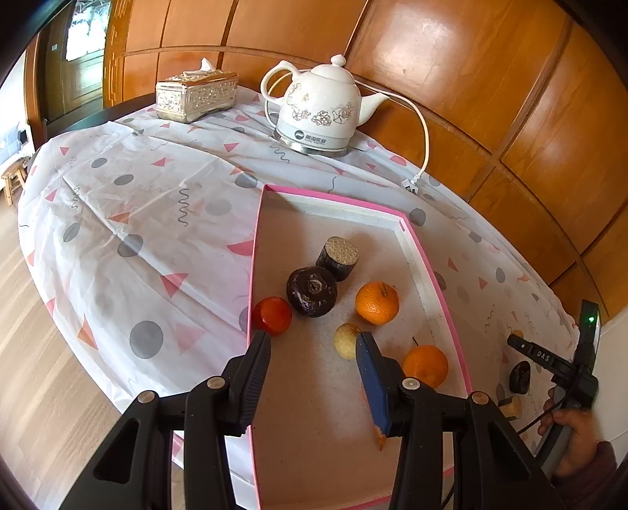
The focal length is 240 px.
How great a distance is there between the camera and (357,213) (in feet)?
0.951

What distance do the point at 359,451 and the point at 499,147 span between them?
56.5 centimetres

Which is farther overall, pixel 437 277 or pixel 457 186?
pixel 457 186

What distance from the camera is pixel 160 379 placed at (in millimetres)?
136

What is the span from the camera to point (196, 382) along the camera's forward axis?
143 mm

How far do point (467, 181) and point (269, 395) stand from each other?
544 mm

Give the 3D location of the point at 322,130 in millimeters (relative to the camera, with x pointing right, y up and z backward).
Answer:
(17, 242, -357)

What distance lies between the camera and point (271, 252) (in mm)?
229

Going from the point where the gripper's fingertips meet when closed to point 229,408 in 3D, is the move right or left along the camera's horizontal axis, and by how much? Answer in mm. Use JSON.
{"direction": "left", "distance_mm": 27}

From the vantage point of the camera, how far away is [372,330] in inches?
8.23

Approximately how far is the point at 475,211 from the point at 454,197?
0.063m

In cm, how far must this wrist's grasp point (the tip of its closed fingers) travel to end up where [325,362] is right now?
6.0

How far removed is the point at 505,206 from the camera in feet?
1.324

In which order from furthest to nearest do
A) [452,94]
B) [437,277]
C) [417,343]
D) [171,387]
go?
[452,94] > [437,277] > [417,343] > [171,387]

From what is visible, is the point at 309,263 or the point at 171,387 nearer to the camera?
the point at 171,387

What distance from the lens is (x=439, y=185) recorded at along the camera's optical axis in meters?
0.443

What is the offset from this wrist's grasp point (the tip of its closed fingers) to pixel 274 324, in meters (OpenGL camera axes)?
(-0.026, -0.001, -0.033)

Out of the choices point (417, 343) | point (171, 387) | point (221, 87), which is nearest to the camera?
point (171, 387)

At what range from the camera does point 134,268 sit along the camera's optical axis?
17.4 cm

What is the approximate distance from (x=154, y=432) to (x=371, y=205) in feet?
0.984

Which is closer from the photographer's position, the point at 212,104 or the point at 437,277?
the point at 437,277

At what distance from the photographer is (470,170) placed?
406 mm

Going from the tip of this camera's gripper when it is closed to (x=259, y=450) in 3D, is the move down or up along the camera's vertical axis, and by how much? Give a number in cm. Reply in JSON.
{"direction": "down", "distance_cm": 8.3}

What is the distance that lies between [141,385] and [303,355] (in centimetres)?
13.2

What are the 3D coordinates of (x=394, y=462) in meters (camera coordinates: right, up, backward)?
(0.065, -0.149, -0.138)

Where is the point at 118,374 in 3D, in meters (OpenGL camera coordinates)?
(-0.157, -0.082, -0.136)

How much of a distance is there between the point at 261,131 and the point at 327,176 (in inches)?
7.79
